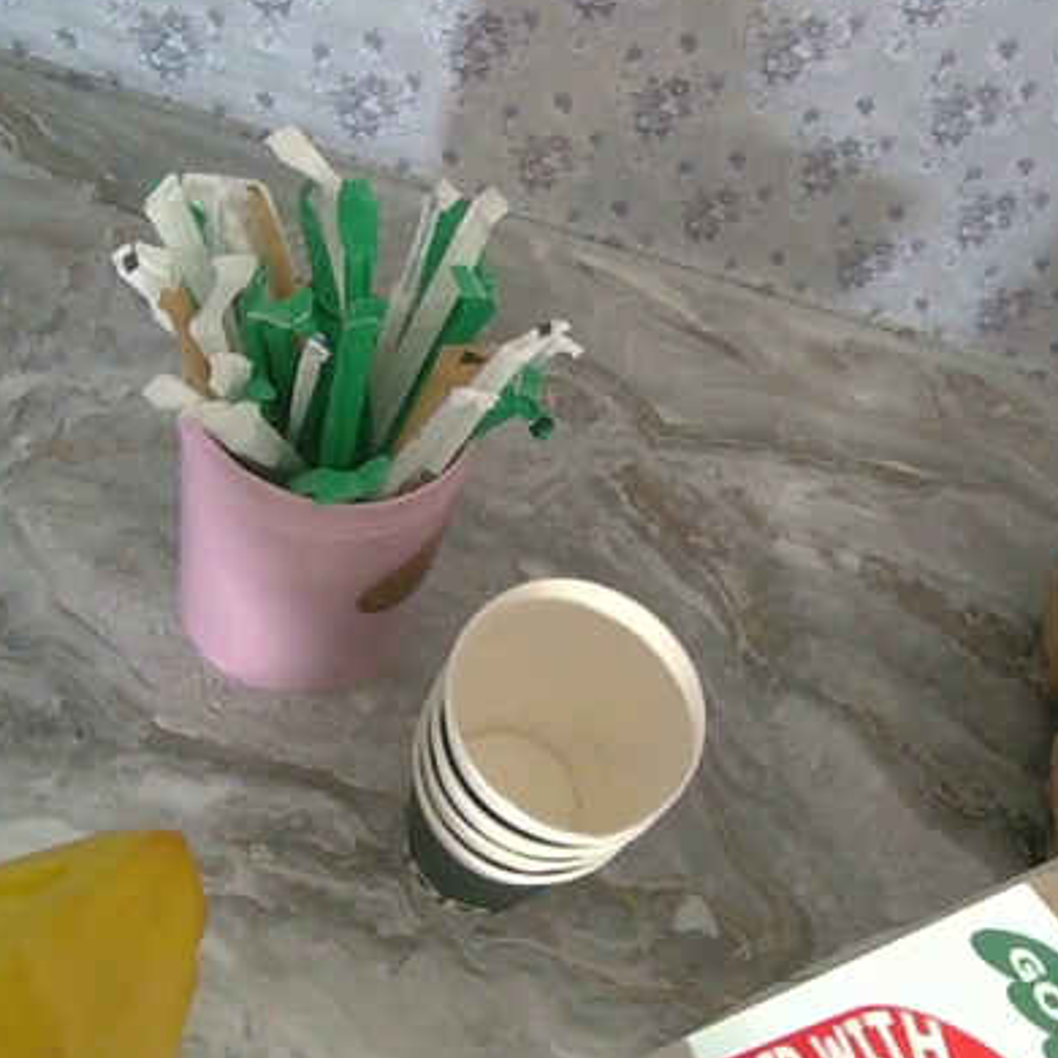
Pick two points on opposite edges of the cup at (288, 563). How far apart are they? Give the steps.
Real span ≈ 9.6 cm
Edge pixels: (180, 549), (419, 580)
Span in the image = √((419 - 180)² + (580 - 549)²) = 241 px
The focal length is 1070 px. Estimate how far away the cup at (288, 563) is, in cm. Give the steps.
Depth = focal length × real span / span in the image = 1070 × 9.6 / 241 = 42.6 cm
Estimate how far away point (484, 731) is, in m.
0.431
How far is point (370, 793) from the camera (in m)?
0.462
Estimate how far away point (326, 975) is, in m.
0.417
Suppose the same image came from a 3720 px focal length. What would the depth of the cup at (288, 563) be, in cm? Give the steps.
Depth = focal length × real span / span in the image = 3720 × 9.6 / 241 = 148.2 cm
